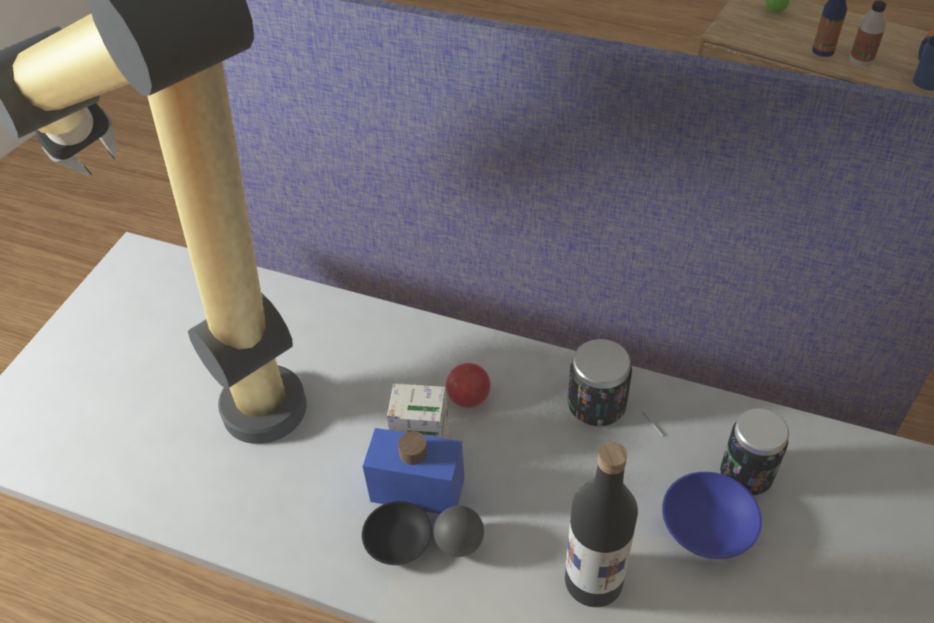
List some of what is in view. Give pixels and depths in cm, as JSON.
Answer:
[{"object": "jar", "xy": [599, 382], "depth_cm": 129.2}, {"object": "block", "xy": [417, 481], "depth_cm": 122.8}]

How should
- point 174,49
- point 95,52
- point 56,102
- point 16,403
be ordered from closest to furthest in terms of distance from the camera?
1. point 174,49
2. point 95,52
3. point 56,102
4. point 16,403

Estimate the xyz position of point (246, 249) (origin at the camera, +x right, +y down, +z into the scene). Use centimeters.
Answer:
(-25.8, -7.2, 108.6)

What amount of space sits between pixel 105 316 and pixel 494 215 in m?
0.689

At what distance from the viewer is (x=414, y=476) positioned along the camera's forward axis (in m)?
1.221

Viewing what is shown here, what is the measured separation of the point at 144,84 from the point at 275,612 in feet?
5.306

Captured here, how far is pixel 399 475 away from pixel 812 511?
22.19 inches

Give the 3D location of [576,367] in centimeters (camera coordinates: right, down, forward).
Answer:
(15.4, 7.9, 131.0)

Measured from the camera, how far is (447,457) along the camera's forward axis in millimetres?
1231

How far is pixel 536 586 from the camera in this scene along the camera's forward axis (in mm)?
1209

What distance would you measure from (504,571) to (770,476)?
37.8 cm

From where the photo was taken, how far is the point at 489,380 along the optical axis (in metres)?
1.385

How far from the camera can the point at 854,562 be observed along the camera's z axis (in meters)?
1.215

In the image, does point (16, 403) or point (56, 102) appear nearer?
point (56, 102)

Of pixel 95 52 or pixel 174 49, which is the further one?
pixel 95 52

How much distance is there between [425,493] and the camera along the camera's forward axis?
4.096ft

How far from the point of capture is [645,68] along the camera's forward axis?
1.350 meters

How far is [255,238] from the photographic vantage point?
6.540 ft
